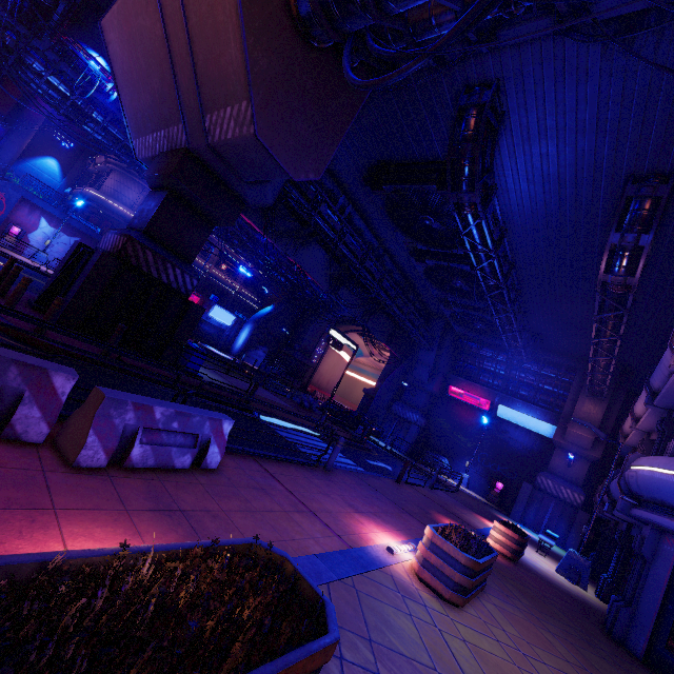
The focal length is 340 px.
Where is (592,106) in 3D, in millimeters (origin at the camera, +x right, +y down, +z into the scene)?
(7264, -6545, 9586)

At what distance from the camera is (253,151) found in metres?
10.1

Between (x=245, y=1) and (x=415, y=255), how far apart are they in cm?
1465

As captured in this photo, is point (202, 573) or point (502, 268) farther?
point (502, 268)

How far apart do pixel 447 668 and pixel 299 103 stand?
12503 millimetres

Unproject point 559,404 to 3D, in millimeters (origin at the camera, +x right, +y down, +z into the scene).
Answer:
(18176, 5543, 27500)

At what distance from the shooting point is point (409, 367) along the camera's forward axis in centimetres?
3494

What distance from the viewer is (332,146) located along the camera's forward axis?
36.6 feet

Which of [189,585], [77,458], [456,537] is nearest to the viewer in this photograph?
[189,585]

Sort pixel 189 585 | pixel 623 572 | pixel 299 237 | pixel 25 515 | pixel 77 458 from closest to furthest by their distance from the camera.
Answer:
1. pixel 189 585
2. pixel 25 515
3. pixel 77 458
4. pixel 623 572
5. pixel 299 237

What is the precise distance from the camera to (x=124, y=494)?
13.3 ft

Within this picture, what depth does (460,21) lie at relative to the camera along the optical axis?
6.79m

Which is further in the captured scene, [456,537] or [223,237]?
[223,237]

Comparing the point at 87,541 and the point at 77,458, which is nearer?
the point at 87,541

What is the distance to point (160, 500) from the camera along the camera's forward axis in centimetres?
430

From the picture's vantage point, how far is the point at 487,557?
624 cm

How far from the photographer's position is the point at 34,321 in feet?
14.5

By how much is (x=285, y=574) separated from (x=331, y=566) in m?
2.49

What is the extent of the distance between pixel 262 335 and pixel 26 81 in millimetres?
29731

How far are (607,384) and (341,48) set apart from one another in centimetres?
2218

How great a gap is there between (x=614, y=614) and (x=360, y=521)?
748 cm

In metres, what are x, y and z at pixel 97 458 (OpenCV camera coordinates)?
(-3.01, 1.53, 4.24)

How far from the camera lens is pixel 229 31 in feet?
28.5
